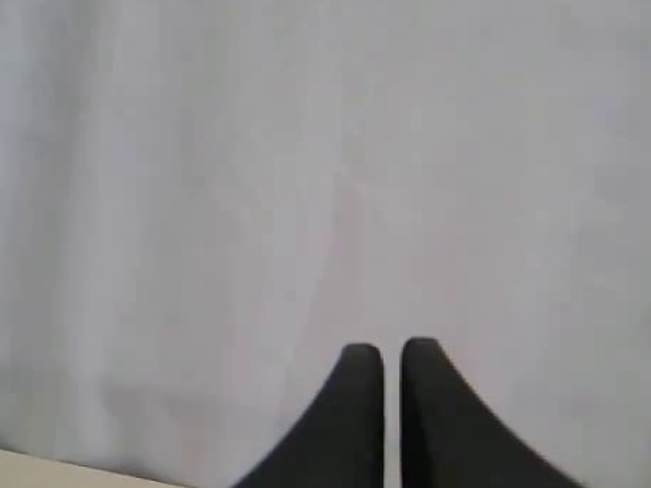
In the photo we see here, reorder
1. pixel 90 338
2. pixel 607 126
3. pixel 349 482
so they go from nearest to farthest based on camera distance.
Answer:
1. pixel 349 482
2. pixel 607 126
3. pixel 90 338

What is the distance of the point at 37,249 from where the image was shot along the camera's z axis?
892 mm

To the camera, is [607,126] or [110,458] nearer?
[607,126]

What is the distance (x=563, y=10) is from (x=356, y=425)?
0.775 m

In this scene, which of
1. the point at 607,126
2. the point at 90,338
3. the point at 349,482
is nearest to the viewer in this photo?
the point at 349,482

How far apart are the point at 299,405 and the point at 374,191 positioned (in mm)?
284

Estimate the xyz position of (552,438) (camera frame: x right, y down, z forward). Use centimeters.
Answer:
(27.5, 23.5, 84.8)

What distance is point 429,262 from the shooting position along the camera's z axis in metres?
0.823

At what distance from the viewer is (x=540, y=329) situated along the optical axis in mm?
822

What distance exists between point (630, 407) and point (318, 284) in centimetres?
39.8

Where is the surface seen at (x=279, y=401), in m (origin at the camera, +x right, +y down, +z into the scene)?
(-0.056, 0.195, 0.884)

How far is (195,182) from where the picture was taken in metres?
0.846

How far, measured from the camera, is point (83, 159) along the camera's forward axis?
2.827 feet

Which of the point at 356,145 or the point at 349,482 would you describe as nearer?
the point at 349,482

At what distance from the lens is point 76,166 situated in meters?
0.865

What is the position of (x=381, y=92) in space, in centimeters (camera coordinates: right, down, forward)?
(6.4, -17.3, 79.9)

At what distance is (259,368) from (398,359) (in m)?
0.171

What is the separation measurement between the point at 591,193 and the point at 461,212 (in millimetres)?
147

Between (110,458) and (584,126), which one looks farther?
(110,458)

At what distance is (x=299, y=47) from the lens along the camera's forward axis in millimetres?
804

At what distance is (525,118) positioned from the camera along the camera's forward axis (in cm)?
78.3

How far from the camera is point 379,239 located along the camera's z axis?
0.825 metres

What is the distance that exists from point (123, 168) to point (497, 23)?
0.465 meters
